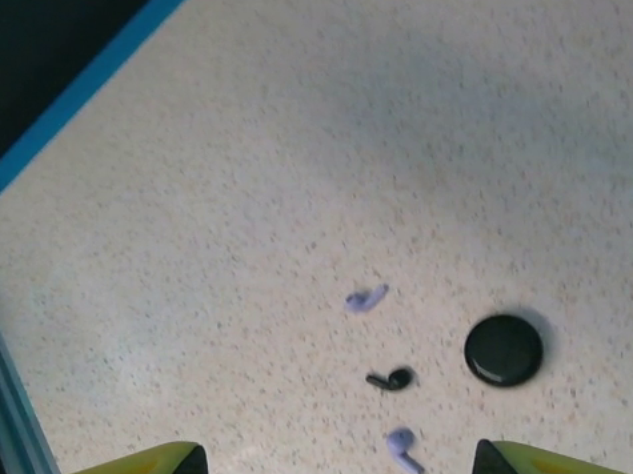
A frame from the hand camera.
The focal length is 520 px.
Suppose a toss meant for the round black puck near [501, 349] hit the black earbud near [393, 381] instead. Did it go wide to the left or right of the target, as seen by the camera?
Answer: left
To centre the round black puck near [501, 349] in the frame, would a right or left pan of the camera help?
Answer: right
